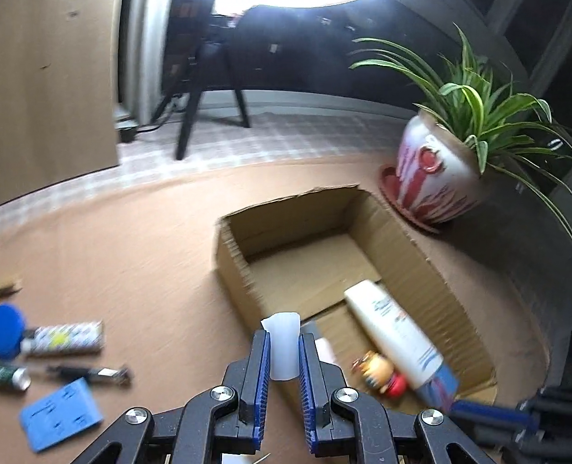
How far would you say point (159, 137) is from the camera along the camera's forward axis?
373 mm

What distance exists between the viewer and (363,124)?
0.599m

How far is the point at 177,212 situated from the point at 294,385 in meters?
0.212

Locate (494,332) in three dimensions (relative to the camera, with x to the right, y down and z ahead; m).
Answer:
(0.308, 0.137, 0.307)

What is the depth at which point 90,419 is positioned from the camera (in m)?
0.133

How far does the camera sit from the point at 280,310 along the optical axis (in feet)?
0.788

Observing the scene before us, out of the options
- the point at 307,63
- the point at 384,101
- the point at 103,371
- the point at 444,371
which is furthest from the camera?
the point at 384,101

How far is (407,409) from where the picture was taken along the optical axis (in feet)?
0.669

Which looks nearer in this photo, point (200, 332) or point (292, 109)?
point (200, 332)

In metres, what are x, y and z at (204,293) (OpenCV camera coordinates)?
(-0.073, 0.054, 0.238)

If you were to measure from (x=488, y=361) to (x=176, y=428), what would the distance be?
277 millimetres

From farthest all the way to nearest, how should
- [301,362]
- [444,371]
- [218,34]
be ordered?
[218,34] → [444,371] → [301,362]

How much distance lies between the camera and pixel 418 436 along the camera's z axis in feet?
0.179

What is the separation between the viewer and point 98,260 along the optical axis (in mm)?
225

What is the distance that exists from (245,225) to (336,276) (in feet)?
0.363

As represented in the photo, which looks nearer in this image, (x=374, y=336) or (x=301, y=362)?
(x=301, y=362)

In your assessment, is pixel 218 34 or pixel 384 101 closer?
pixel 218 34

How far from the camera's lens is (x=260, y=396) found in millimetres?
75

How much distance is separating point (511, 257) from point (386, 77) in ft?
1.760

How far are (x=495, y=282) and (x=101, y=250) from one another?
566mm

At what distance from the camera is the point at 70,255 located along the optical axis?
21.8cm

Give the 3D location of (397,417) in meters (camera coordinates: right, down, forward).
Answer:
(0.034, 0.054, 0.065)

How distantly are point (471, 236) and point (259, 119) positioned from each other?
0.441m
